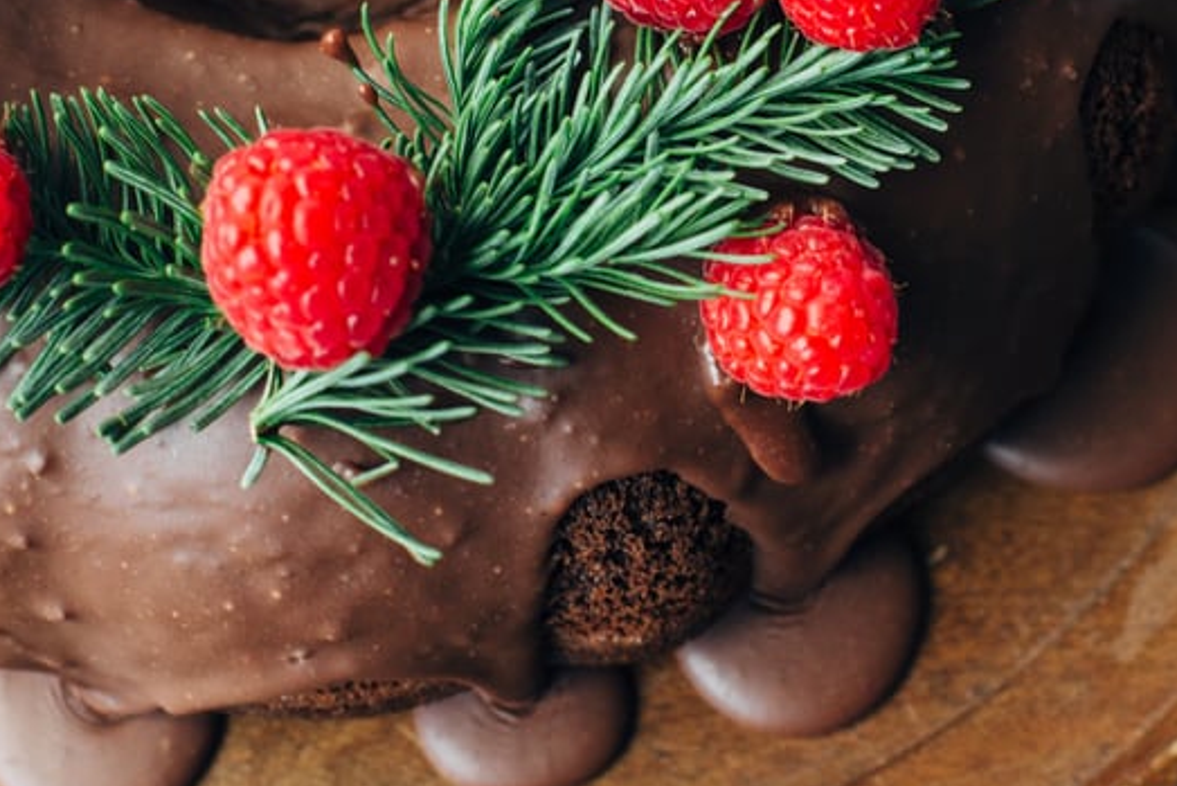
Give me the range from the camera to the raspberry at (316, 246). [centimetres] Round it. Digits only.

32

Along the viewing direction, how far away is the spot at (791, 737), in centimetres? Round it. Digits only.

41

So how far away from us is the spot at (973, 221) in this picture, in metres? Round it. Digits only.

0.37

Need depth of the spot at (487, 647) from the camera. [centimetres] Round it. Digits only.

38

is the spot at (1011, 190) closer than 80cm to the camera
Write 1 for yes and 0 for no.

1

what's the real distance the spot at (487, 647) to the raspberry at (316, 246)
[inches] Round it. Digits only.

3

